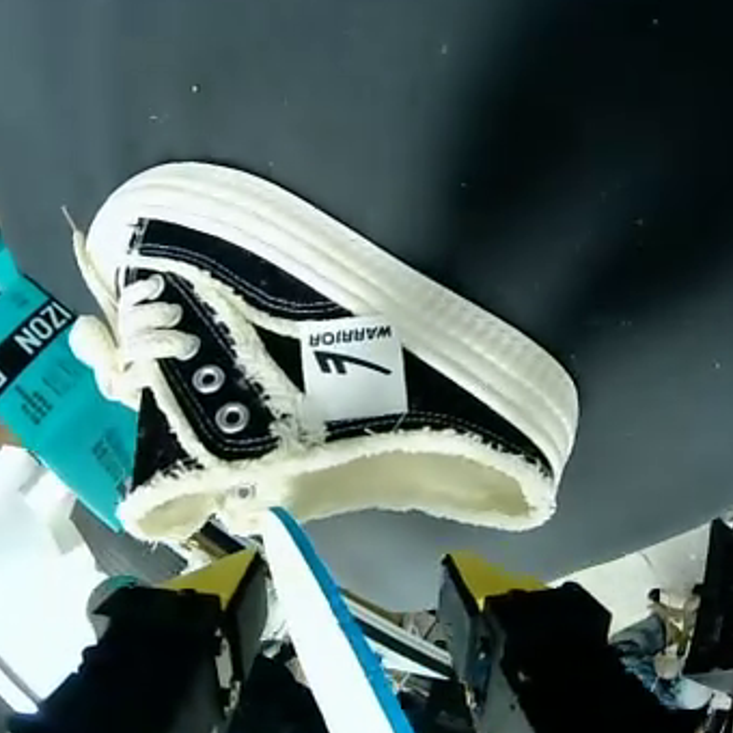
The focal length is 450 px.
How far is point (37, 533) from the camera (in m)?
2.722
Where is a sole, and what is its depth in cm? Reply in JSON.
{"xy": [231, 205], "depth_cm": 16.8}
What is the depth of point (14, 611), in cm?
230.1
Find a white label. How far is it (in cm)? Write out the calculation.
Location: (350, 356)
Edge pixels: (302, 373), (401, 363)
Size in the image = √((401 − 302)² + (373 − 363)²) = 100 px
Actual size ≈ 3.2 cm
Distance = focal length × actual size ÷ size in the image = 450 × 3.2 ÷ 100 = 14.4 cm
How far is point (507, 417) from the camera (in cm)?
14.4
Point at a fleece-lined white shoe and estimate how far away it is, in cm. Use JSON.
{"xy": [298, 374], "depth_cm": 14.8}
